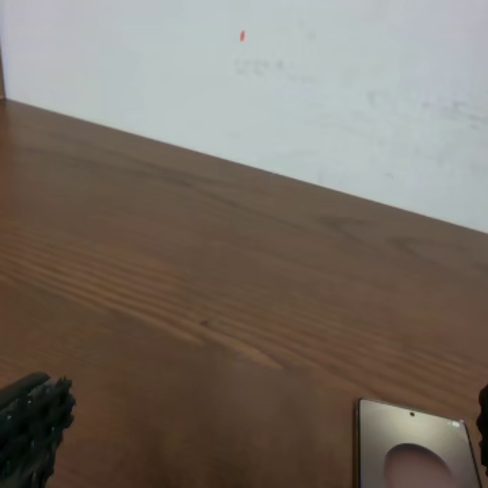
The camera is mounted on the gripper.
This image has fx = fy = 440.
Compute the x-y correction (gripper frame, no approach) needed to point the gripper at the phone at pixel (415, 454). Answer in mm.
Right 89mm, then down 171mm

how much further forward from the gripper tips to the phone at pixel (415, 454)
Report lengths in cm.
About 12.1cm

